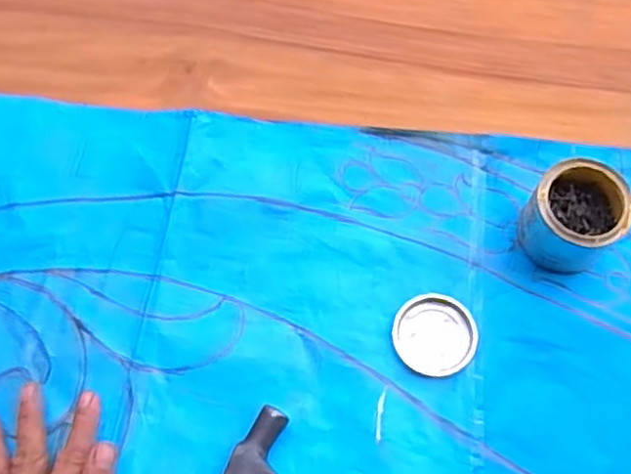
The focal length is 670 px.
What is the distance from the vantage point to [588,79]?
2.003ft

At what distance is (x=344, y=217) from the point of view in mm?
559

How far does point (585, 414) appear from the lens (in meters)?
0.489

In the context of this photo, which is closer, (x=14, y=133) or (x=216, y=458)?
(x=216, y=458)

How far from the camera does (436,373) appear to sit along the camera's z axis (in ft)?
1.653

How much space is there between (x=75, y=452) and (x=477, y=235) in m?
0.350

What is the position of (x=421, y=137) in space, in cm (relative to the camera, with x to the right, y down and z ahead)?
(9.3, -8.7, 58.4)

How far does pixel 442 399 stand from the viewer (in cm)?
49.7

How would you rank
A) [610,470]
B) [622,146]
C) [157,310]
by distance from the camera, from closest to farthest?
[610,470] → [157,310] → [622,146]

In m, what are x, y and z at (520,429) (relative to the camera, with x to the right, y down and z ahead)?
(0.152, 0.143, 0.485)

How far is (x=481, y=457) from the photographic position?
0.479 metres

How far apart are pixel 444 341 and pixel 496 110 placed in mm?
221

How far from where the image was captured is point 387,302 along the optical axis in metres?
0.529

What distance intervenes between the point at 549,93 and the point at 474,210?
0.143 meters

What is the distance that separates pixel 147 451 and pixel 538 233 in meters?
0.347

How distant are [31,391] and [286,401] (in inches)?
7.41

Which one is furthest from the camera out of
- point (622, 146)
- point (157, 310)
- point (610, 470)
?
point (622, 146)

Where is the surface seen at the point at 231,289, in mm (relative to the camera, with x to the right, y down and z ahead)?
(-67, 43, 537)

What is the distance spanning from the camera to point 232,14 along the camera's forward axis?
0.634 m

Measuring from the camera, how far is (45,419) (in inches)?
19.56

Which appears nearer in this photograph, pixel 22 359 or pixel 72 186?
pixel 22 359

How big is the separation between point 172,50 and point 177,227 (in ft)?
0.602

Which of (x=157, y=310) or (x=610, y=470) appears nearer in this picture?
(x=610, y=470)
